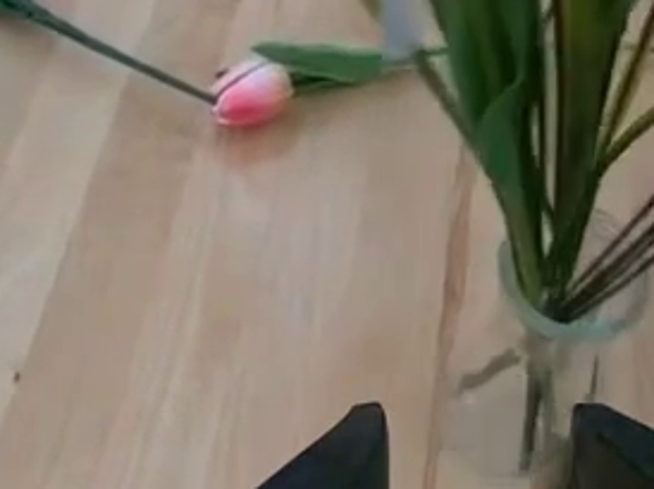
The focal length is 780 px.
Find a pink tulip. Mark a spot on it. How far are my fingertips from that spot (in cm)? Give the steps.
Where the fingertips would meet: pixel (478, 451), depth ≈ 11.0 cm
Pink tulip: pixel (254, 89), depth ≈ 40.2 cm
Ahead = object depth - fingertip depth = 40.2 - 11.0 = 29.2 cm
Right of the fingertips ≈ -9.0 cm
Down from the fingertips ≈ -13.7 cm
Distance = √(ahead² + right² + down²) = √(29.2² + (-9.0)² + (-13.7)²) = 33.5 cm
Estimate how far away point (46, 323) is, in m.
0.37
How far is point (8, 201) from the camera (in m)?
0.40
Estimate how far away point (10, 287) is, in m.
0.37
